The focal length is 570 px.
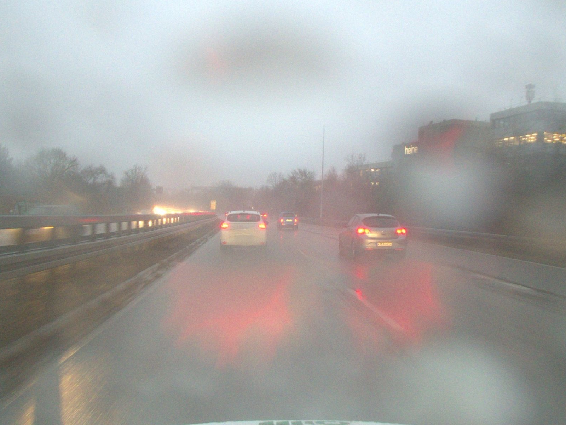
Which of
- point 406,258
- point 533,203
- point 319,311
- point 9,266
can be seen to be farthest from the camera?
point 533,203

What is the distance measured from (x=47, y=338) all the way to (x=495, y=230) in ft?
87.3

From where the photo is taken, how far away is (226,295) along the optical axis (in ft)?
63.7

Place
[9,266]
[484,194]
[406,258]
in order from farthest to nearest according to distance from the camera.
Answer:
[484,194] → [406,258] → [9,266]

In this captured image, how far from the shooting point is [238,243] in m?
19.6

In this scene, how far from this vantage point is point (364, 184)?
58.9ft

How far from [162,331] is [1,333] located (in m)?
1.86

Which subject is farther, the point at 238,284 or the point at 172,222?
the point at 172,222

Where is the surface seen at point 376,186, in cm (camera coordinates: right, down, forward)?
(292, -78, 1792)

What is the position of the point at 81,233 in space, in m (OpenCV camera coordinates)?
(-4.23, 0.42, 11.92)

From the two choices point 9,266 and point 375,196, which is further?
point 375,196

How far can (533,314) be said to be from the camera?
29.7 ft

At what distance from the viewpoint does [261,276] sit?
19628 mm

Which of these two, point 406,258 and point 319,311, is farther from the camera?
point 406,258

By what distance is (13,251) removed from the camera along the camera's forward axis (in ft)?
30.6

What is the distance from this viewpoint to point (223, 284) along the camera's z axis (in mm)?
19461

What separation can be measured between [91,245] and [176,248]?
10379 millimetres

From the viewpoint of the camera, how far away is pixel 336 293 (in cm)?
1104

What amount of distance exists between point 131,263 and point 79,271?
2.81 meters

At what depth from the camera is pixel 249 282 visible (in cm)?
1959

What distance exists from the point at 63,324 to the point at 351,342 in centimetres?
370

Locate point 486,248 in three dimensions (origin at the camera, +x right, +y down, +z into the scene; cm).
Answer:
(886, 148, 2496)

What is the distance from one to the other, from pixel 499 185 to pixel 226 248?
16496mm
